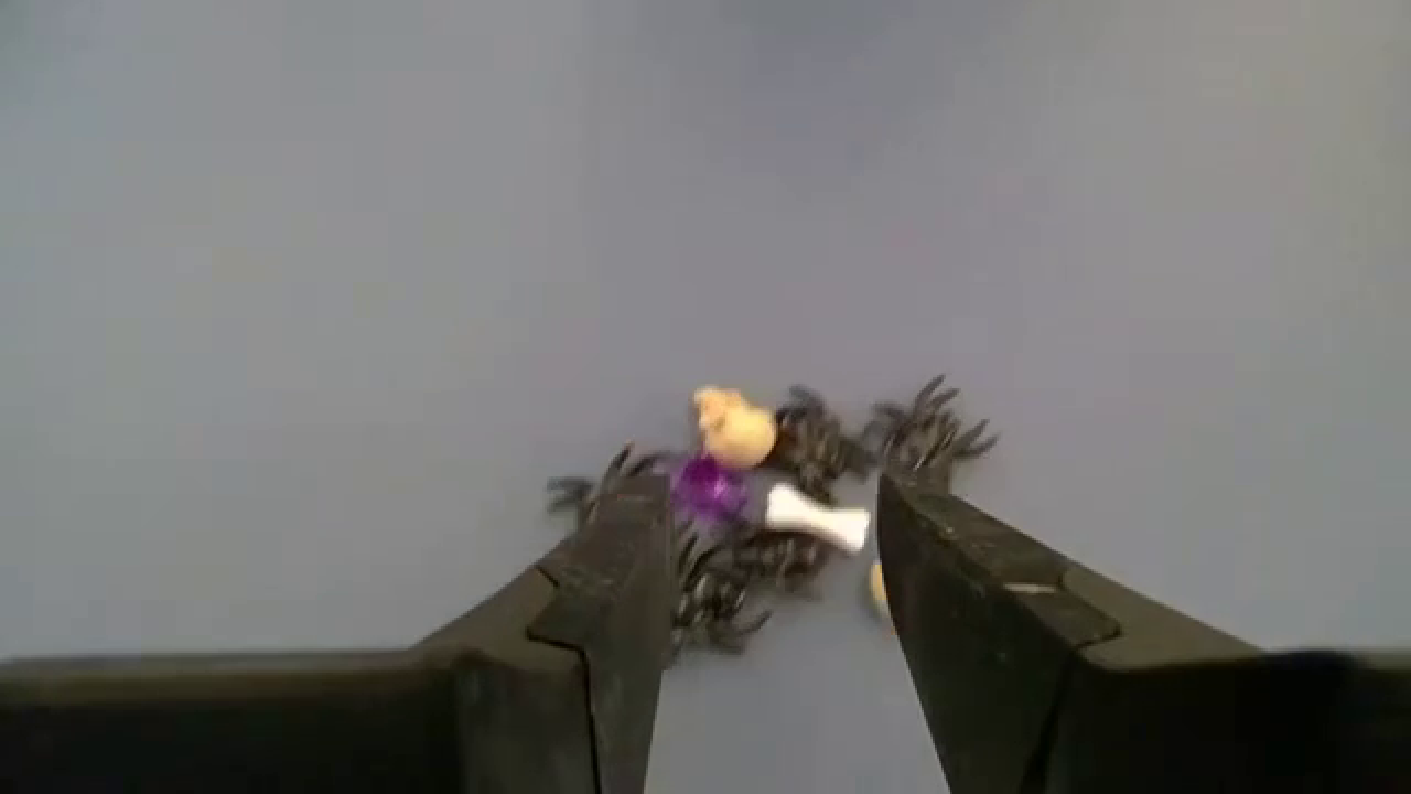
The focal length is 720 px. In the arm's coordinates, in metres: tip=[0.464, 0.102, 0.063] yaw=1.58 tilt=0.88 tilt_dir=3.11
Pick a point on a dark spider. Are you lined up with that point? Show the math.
Dark spider: at (922, 442)
Going straight down, the gripper lands at: (737, 607)
Gap right in the image ~ 0.047 m
Gap up in the image ~ 0.042 m
Image right, in the arm's axes = (cos(yaw), sin(yaw)) = (cos(1.58), sin(1.58)) = (-0.009, 1.000)
Image up, in the arm's axes = (-sin(yaw), cos(yaw)) = (-1.000, -0.009)
Move = gap right * image right + gap up * image up = 0.047 * (-0.009, 1.000) + 0.042 * (-1.000, -0.009) = (-0.042, 0.047) m
New position = tip + move = (0.464, 0.102) + (-0.042, 0.047) = (0.422, 0.149) m
Distance to move = sqrt((-0.042)**2 + 0.047**2) = 0.063 m
Lined up (within 0.02 m)? 0.063 >= 0.02, so no
